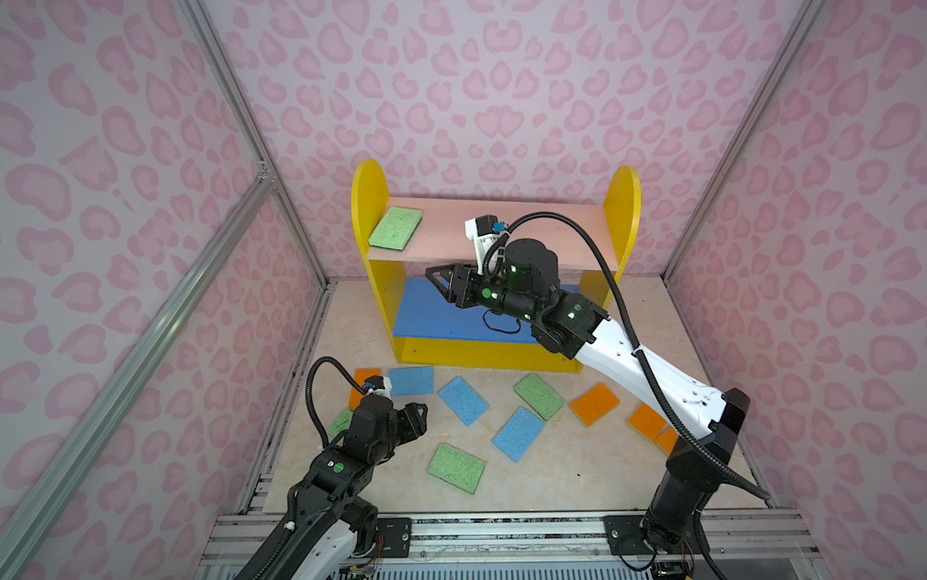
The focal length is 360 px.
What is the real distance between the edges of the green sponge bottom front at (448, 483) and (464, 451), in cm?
7.4
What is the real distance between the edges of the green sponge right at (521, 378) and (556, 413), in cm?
12.2
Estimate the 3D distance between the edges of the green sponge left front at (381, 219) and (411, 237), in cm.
8.2
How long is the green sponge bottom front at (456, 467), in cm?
12.2
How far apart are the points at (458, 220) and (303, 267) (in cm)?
78.9
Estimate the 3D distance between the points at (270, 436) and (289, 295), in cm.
40.3
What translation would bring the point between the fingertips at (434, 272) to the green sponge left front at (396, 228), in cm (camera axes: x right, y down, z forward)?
-8.6, -9.7, 9.0
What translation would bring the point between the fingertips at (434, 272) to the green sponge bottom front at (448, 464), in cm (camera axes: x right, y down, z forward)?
1.0, 42.1, 19.2
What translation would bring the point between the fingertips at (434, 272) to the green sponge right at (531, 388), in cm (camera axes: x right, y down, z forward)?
22.0, 27.3, 31.0
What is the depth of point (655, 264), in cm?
124.1
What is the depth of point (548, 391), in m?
0.945
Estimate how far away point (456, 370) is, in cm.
100.8
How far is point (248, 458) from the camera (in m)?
0.884
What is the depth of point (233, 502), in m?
0.841
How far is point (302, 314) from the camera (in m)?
1.163
